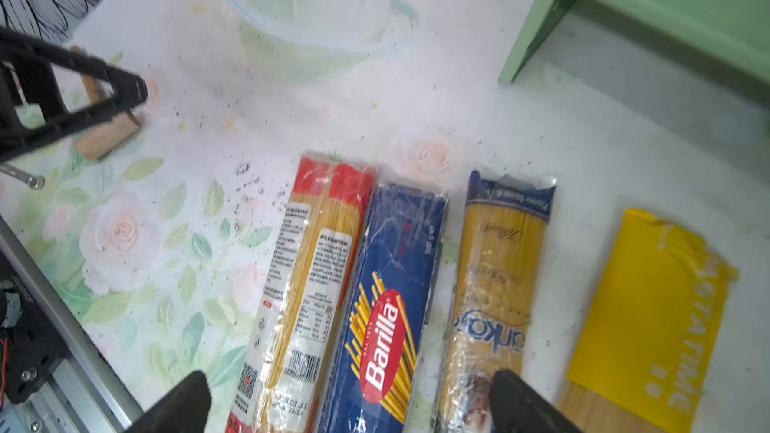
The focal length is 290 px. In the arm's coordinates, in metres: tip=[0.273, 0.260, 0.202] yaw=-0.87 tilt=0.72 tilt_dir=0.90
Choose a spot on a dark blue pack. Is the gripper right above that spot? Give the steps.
Dark blue pack: at (385, 305)
Spot straight below the gripper: (378, 330)
Gap right in the picture ≈ 0.007 m
Gap up in the picture ≈ 0.019 m
Picture right, in the arm's axes = (cos(yaw), sin(yaw)) = (cos(-0.87), sin(-0.87)) = (0.645, -0.764)
Picture up, in the arm's axes = (-sin(yaw), cos(yaw)) = (0.764, 0.645)
Move = gap right × picture right + gap up × picture up = 0.007 × (0.645, -0.764) + 0.019 × (0.764, 0.645) = (0.019, 0.007) m
New position = tip + move = (0.273, 0.260) + (0.019, 0.007) = (0.292, 0.267) m
Length of the move = √(0.019² + 0.007²) = 0.02025 m
Lined up (within 0.02 m)? 0.02025 ≥ 0.02, so no
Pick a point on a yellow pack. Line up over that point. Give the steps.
Yellow pack: at (645, 305)
Spot straight below the gripper: (378, 330)
Gap right in the picture ≈ 0.209 m
Gap up in the picture ≈ 0.020 m
Picture right, in the arm's axes = (cos(yaw), sin(yaw)) = (cos(-0.87), sin(-0.87)) = (0.645, -0.764)
Picture up, in the arm's axes = (-sin(yaw), cos(yaw)) = (0.764, 0.645)
Move = gap right × picture right + gap up × picture up = 0.209 × (0.645, -0.764) + 0.020 × (0.764, 0.645) = (0.150, -0.147) m
New position = tip + move = (0.273, 0.260) + (0.150, -0.147) = (0.423, 0.113) m
Length of the move = √(0.150² + (-0.147)²) = 0.210 m
Already lined up (within 0.02 m)? 0.210 ≥ 0.02, so no
